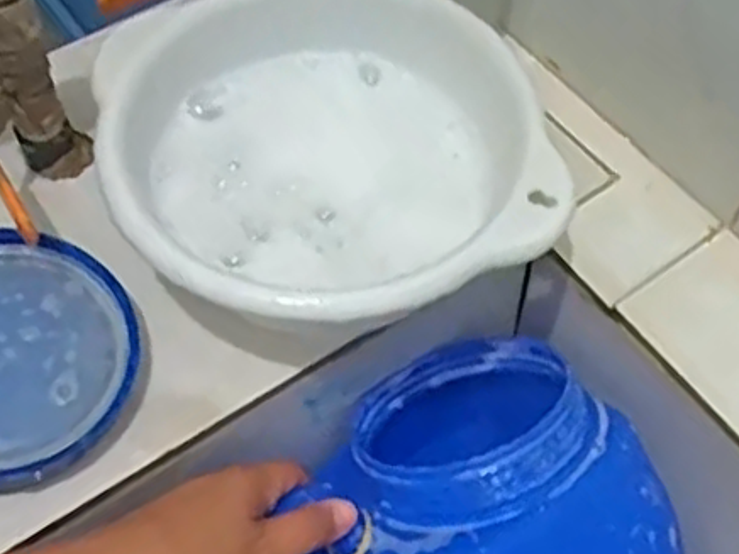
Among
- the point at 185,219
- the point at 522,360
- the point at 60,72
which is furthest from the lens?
the point at 60,72

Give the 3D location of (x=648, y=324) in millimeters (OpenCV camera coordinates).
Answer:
(140, 24, 495)

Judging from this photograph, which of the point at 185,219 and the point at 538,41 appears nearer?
the point at 185,219

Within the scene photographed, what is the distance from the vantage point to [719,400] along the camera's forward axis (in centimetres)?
47.9

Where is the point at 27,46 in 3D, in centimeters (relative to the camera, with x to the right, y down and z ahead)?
(-16.5, -11.2, 46.6)

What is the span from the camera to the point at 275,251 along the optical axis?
0.47 meters

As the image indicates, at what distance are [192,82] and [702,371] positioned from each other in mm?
298

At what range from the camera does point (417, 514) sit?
1.519 ft

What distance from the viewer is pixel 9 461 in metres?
0.42

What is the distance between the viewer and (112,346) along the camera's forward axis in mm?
464

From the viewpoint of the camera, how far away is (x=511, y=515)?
0.44m

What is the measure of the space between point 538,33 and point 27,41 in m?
0.30

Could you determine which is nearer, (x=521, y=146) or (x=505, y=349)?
(x=521, y=146)

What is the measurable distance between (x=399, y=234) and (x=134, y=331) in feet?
0.44

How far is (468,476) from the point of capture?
44.6cm

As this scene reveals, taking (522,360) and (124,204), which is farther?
(522,360)

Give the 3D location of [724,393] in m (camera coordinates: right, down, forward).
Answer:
(0.173, 0.057, 0.479)

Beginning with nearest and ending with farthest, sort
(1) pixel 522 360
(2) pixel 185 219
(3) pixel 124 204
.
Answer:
(3) pixel 124 204
(2) pixel 185 219
(1) pixel 522 360

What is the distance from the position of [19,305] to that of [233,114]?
0.15 meters

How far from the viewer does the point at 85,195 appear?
1.773 feet

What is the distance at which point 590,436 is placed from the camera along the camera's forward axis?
465 millimetres

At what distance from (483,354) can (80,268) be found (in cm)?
22.0

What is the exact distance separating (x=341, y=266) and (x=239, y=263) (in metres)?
0.05
